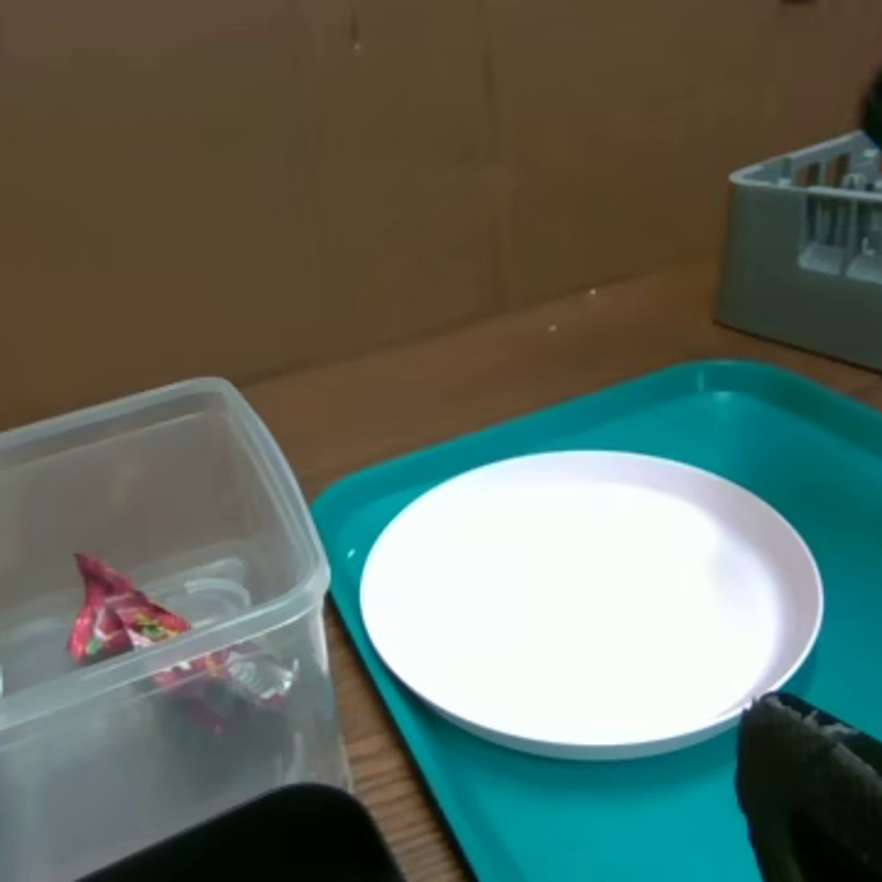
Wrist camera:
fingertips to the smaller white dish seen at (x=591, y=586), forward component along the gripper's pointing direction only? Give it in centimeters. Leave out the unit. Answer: 22
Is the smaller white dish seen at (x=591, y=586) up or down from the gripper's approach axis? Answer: down
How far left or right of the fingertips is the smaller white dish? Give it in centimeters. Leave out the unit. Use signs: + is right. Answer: +10
